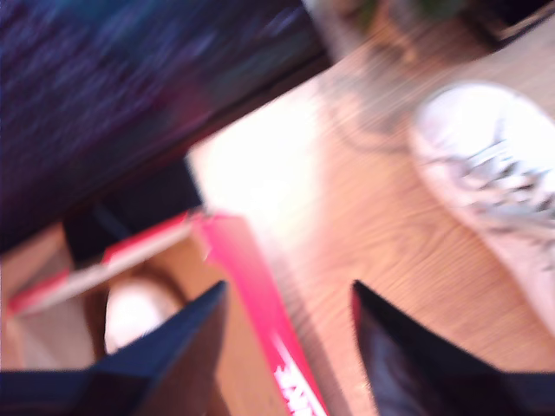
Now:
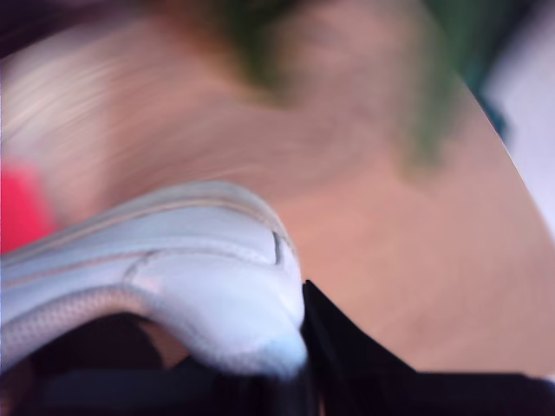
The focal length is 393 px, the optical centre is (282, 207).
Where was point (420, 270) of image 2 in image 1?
out of view
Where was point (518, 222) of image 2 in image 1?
out of view
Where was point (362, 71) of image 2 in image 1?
out of view
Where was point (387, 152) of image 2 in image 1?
out of view
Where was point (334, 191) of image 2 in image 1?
out of view
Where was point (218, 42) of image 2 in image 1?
[435, 62]
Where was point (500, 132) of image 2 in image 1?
out of view
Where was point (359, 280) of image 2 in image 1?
out of view
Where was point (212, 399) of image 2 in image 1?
on the gripper
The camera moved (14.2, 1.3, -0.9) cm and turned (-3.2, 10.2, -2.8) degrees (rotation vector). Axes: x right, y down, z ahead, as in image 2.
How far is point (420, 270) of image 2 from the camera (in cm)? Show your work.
Same point in image 1: out of view, so can't triangulate
Depth ≈ 35.9 cm
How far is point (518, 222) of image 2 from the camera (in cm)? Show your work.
Same point in image 1: out of view, so can't triangulate
Depth ≈ 34.7 cm
